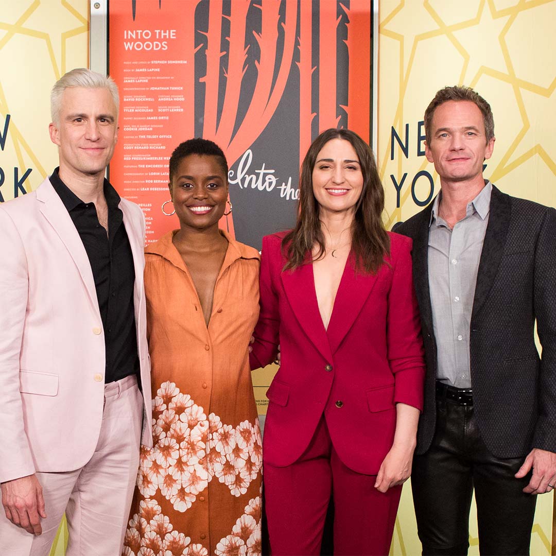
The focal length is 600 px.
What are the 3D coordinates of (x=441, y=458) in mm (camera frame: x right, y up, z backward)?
(602, -665, -2211)

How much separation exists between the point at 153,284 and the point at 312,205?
0.68 metres

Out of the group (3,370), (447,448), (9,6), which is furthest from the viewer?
(9,6)

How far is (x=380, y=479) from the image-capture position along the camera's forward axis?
209 centimetres

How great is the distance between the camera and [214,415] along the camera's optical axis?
2.22 meters

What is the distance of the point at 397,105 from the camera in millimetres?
3314

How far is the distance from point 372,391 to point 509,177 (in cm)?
164

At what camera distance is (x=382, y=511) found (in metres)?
2.11

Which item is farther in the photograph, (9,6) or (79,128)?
(9,6)

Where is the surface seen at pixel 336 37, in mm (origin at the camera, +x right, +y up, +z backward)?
(320, 1316, -3299)

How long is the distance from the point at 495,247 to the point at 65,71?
8.14 feet

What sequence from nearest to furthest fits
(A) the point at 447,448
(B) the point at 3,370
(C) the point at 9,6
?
(B) the point at 3,370 < (A) the point at 447,448 < (C) the point at 9,6

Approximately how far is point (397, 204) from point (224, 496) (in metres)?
1.88

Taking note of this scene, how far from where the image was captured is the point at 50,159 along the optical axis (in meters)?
3.36

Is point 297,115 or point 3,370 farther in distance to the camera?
point 297,115

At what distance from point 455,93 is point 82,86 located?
4.60 feet

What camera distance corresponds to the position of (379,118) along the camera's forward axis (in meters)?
3.34

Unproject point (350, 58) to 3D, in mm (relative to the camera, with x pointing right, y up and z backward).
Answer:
(398, 1198, -3291)

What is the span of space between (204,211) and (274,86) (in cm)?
130

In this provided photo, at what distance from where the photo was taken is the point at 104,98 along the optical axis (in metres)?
2.19

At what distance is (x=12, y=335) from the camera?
1863 mm

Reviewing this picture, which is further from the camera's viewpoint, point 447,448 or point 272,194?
point 272,194

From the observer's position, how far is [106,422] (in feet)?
6.89
